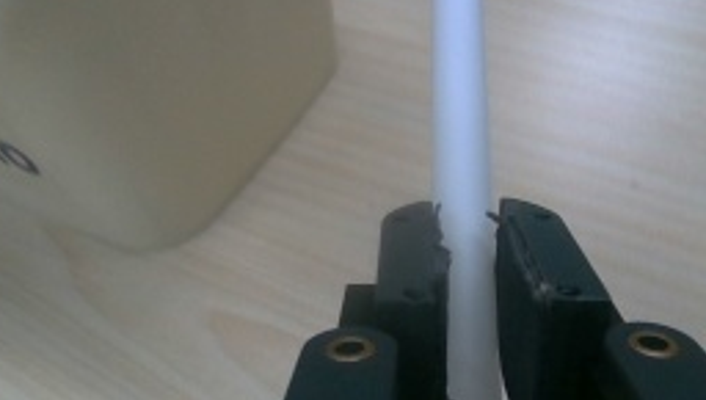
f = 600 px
(1) Camera distance of pixel x=547, y=329 (centimetres)?
Solution: 7 cm
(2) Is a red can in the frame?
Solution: no
(3) Taking depth into account, what's the distance between pixel x=56, y=332 and pixel x=208, y=48 (centimetres)?
Solution: 11 cm
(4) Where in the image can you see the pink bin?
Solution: This photo doesn't show any pink bin.
